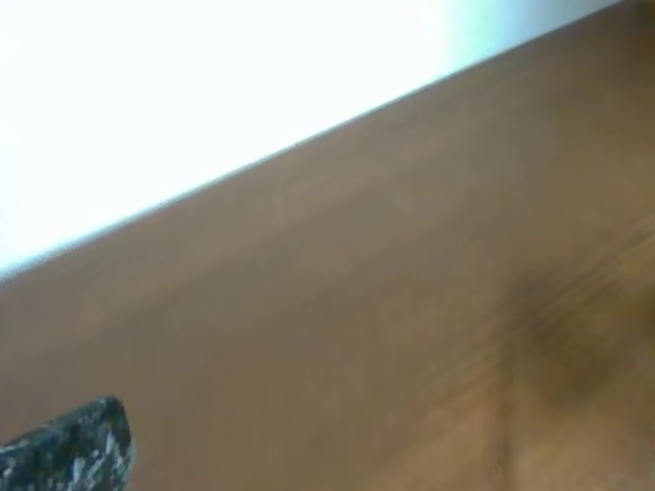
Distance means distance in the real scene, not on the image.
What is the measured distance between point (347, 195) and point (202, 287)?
17.9 centimetres

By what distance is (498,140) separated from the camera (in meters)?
0.63

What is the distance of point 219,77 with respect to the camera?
0.63m

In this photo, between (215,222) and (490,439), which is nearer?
(490,439)

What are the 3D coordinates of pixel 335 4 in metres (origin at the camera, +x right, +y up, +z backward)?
(0.010, 0.287, -0.657)

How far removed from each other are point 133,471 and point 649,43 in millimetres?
854

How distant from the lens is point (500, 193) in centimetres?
55.3

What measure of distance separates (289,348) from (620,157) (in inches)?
15.93

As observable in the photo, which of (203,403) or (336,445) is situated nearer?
(336,445)

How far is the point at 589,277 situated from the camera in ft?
1.44

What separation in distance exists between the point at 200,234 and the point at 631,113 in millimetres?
520

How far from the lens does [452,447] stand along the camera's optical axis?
13.89 inches

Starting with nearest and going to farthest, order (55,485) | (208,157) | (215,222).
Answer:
(55,485) → (215,222) → (208,157)

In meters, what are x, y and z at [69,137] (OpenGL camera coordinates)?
(-0.252, 0.108, -0.584)

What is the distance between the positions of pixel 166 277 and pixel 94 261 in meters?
0.09

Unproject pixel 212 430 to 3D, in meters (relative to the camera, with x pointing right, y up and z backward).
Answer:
(-0.079, -0.129, -0.404)

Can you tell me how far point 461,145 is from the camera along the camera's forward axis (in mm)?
638

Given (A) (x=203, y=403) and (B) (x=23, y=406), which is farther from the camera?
(B) (x=23, y=406)

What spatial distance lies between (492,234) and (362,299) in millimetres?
140

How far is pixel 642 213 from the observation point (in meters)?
0.48

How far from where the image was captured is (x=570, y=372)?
37.5 cm

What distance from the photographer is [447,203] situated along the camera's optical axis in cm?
55.4

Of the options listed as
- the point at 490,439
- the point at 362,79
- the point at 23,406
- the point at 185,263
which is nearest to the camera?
the point at 490,439
